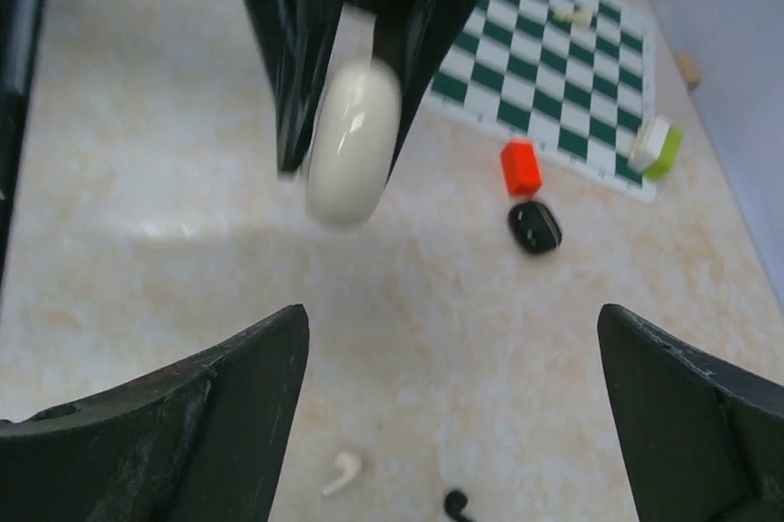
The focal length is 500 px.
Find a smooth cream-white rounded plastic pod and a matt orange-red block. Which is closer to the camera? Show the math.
Smooth cream-white rounded plastic pod: pixel (356, 131), depth ≈ 14.6 cm
Matt orange-red block: pixel (520, 164), depth ≈ 47.7 cm
Compare the depths: 14.6 < 47.7
Answer: smooth cream-white rounded plastic pod
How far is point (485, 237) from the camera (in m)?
0.46
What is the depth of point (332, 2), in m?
0.15
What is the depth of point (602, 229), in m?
0.52
